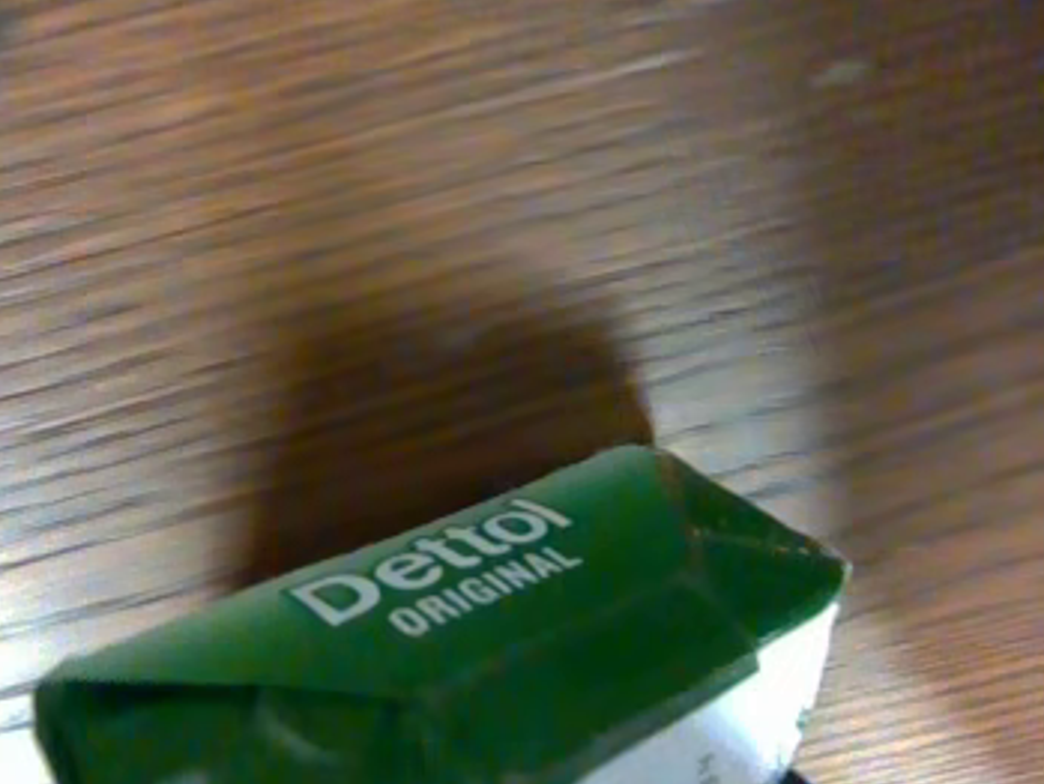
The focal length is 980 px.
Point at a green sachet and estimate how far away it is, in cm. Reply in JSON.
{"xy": [441, 749], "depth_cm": 5.5}
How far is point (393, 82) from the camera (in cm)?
7.0
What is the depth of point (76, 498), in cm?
8.3
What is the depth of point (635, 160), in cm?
7.6
